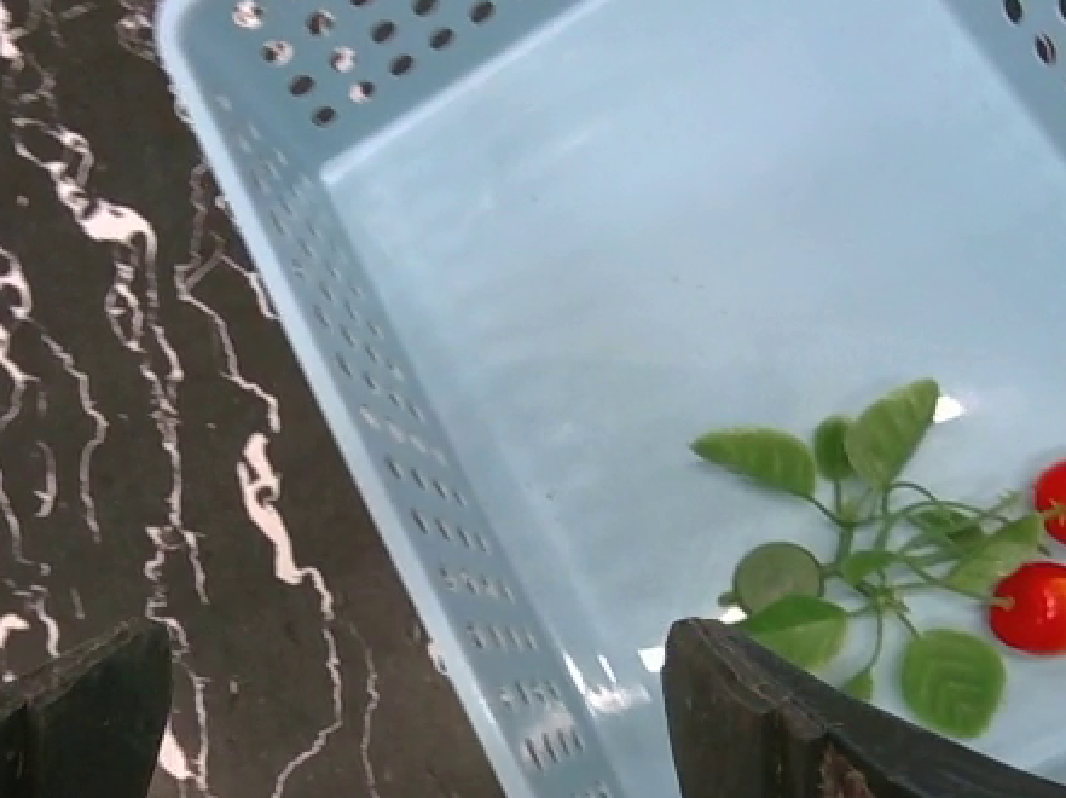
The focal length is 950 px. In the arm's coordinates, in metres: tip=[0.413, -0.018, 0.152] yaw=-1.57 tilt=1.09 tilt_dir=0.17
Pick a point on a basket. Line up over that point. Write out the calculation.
Basket: at (588, 204)
Going straight down, the gripper lands at: (549, 665)
Offset right in the picture: about 0.010 m
Offset up in the picture: about 0.143 m
Picture right, in the arm's axes = (cos(yaw), sin(yaw)) = (cos(-1.57), sin(-1.57)) = (0.001, -1.000)
Picture up, in the arm's axes = (-sin(yaw), cos(yaw)) = (1.000, 0.001)
Move = offset right * picture right + offset up * picture up = 0.010 * (0.001, -1.000) + 0.143 * (1.000, 0.001) = (0.143, -0.010) m
New position = tip + move = (0.413, -0.018) + (0.143, -0.010) = (0.556, -0.028) m
Length of the move = sqrt(0.143^2 + (-0.010)^2) = 0.143 m
Already lined up (within 0.02 m)? 0.143 >= 0.02, so no
